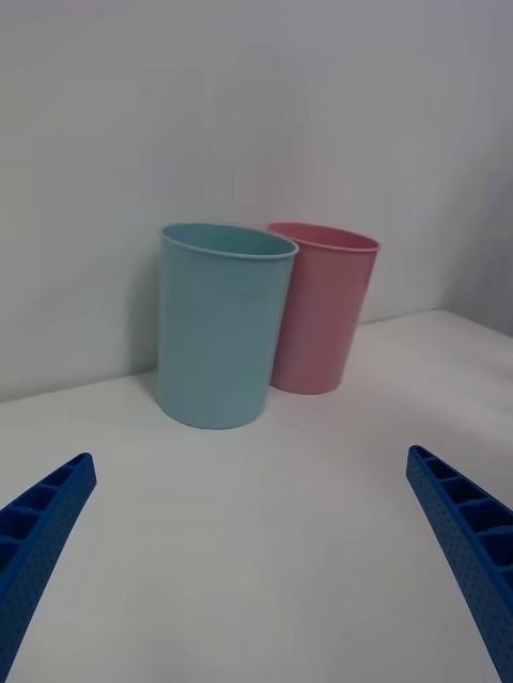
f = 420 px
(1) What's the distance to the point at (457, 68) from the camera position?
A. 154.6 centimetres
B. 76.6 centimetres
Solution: B.
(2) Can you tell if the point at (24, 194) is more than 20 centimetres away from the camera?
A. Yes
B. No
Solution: A.
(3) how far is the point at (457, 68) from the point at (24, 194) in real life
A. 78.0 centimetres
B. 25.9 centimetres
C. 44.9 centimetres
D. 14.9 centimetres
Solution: A.
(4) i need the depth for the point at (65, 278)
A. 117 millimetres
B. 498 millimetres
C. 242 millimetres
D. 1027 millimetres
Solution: B.
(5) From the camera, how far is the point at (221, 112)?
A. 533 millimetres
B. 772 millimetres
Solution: A.
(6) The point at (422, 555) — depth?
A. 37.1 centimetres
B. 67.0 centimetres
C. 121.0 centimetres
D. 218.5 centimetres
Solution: A.
